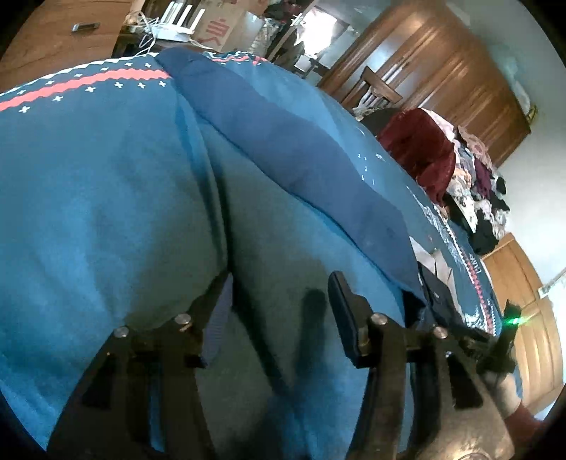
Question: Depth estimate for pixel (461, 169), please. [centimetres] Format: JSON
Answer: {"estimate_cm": 126.0}

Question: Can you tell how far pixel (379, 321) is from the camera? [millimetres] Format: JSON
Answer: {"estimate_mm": 77}

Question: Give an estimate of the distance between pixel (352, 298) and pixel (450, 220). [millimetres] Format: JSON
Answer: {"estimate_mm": 1608}

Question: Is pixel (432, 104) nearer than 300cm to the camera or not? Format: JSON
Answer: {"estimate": true}

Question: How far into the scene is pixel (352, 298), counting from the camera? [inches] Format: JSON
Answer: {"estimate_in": 3.9}

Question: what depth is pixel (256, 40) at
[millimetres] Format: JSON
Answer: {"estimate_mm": 1135}

